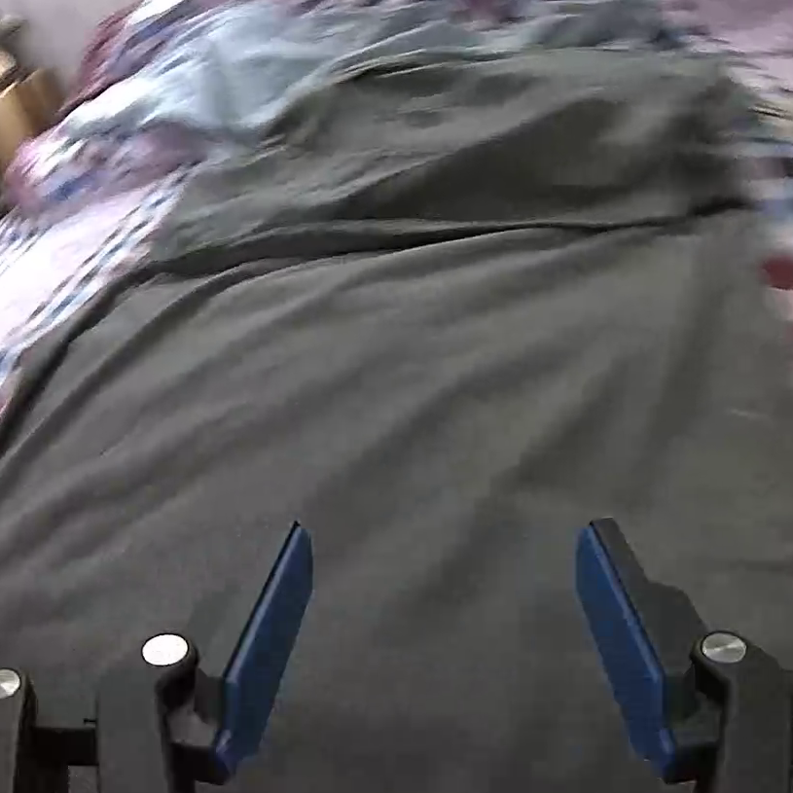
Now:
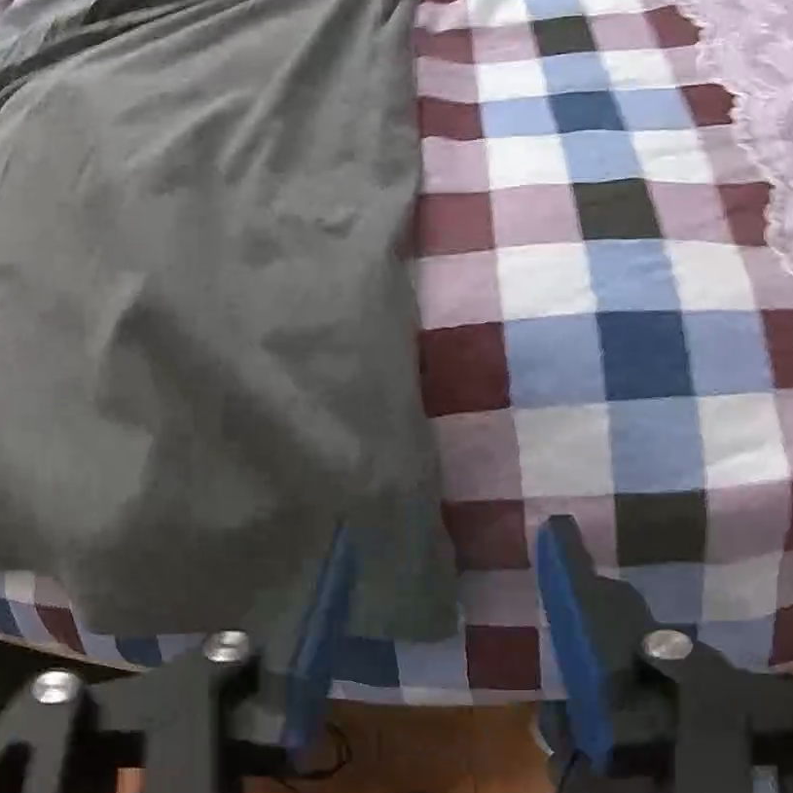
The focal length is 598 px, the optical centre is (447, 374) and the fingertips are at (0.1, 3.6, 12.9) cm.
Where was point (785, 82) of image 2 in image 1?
out of view
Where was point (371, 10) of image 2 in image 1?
[738, 294]
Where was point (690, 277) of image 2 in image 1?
out of view
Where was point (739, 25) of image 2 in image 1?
out of view
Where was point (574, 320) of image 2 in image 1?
out of view
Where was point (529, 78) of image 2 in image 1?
out of view
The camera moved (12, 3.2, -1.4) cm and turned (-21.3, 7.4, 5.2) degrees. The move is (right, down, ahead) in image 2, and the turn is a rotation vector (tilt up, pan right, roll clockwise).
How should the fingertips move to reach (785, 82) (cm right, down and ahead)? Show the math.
In image 1: out of view, so can't triangulate
Estimated depth ≈ 18.1 cm
Right of the camera ≈ 12.9 cm
Down from the camera ≈ -11.2 cm
Offset = (right, down, depth) - fingertips = (12.9, -11.2, 18.1) - (0.1, 3.6, 12.9) = (12.8, -14.8, 5.2) cm
Would the fingertips close on that exact spot? no
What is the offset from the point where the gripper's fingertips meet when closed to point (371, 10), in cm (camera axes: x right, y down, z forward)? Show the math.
In image 1: (738, 294)
Lens distortion: too large to triangulate
Estimated depth ≈ 22.1 cm
Right of the camera ≈ -3.3 cm
Down from the camera ≈ -15.7 cm
Offset = (right, down, depth) - fingertips = (-3.3, -15.7, 22.1) - (0.1, 3.6, 12.9) = (-3.4, -19.3, 9.2) cm
Would the fingertips close on that exact spot? no
